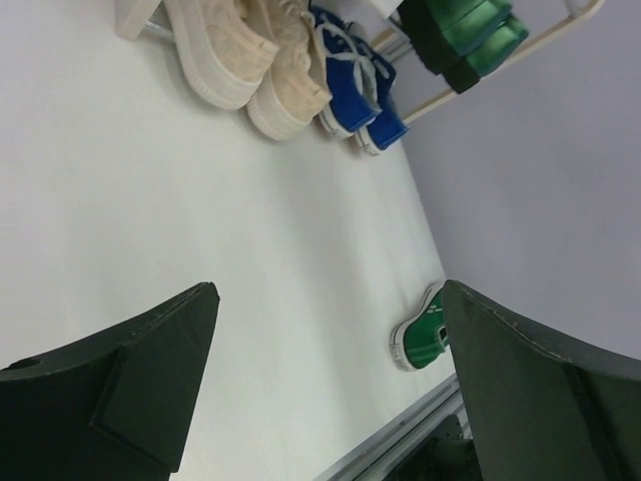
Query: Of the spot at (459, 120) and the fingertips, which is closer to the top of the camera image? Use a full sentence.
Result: The spot at (459, 120) is nearer the top of the camera image than the fingertips.
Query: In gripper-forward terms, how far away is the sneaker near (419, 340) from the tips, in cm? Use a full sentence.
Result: The approach depth from the fingertips to the sneaker near (419, 340) is about 17.1 cm.
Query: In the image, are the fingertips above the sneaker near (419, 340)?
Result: Yes.
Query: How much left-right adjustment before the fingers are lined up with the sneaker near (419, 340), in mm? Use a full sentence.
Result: Measured left/right from the fingertips, the sneaker near (419, 340) sits 131 mm to the right.
